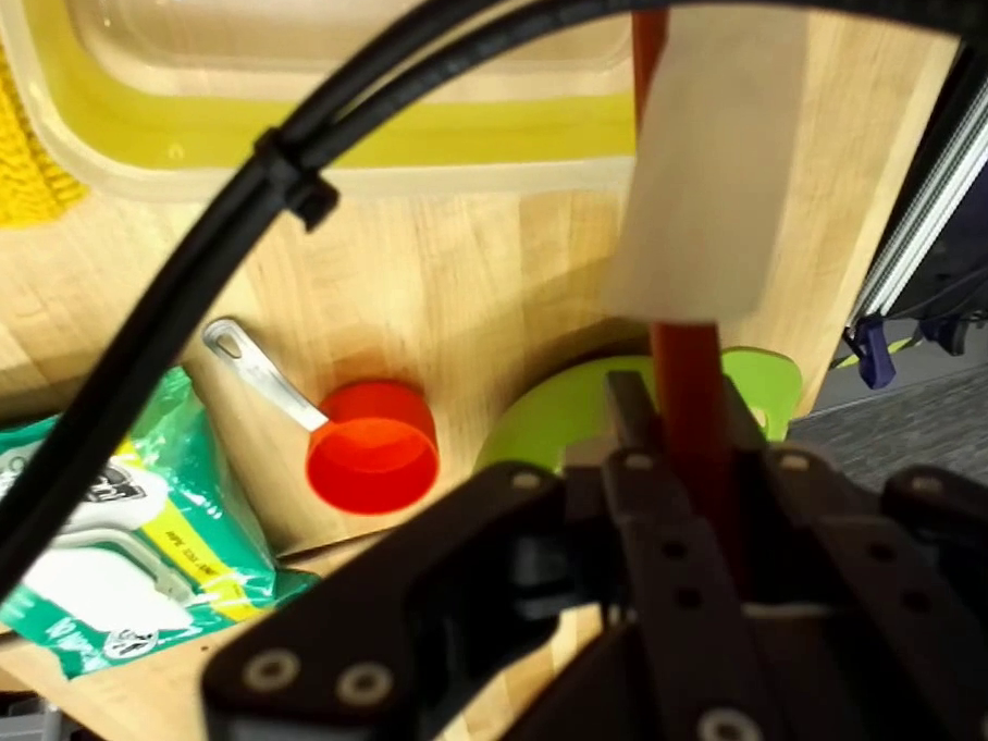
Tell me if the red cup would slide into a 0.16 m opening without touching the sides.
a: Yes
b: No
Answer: a: Yes
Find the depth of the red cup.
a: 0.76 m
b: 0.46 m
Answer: b: 0.46 m
